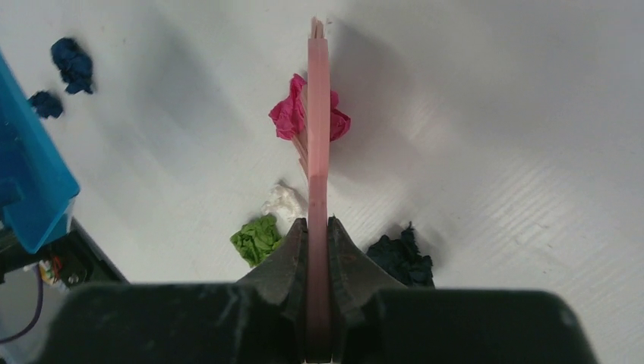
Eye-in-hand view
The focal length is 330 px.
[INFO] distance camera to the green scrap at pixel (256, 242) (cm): 30.7
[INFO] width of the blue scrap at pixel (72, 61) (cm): 3.9
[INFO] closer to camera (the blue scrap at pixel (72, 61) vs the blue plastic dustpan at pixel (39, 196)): blue plastic dustpan
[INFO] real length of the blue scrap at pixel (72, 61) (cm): 6.2
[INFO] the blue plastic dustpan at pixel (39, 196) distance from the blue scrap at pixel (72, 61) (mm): 204
